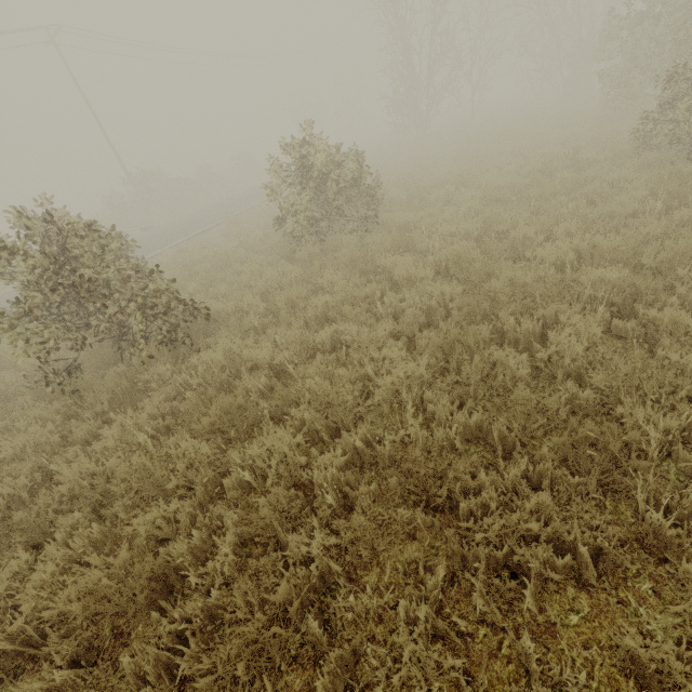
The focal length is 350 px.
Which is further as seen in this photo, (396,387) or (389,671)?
(396,387)

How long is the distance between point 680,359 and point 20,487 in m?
7.09

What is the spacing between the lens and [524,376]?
11.6 ft

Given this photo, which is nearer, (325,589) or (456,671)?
(456,671)

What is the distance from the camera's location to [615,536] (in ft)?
8.00

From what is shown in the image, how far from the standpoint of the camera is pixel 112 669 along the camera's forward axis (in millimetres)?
2617

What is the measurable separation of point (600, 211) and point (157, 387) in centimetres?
830

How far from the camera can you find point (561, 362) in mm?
3648

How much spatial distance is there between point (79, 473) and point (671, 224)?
8.93m

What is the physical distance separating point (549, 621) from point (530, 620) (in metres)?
0.12

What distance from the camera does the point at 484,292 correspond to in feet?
16.7

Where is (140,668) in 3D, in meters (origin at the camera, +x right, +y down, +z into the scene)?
(-1.40, 2.19, 2.34)

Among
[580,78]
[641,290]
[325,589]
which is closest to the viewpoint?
[325,589]

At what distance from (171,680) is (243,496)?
4.56 feet

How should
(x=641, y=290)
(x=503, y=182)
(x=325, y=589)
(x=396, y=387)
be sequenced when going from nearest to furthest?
(x=325, y=589) → (x=396, y=387) → (x=641, y=290) → (x=503, y=182)

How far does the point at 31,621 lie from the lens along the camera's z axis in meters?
2.85

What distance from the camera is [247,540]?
322cm

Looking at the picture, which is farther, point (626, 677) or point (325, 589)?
point (325, 589)

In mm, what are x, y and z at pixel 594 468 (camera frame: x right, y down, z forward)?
(1813, 896, 2527)

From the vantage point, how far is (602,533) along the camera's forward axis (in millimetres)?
2307

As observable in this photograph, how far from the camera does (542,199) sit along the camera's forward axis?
7836mm

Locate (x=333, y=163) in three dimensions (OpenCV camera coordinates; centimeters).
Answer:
(-31, -461, 876)

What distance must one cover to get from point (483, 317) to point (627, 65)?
15.9 meters
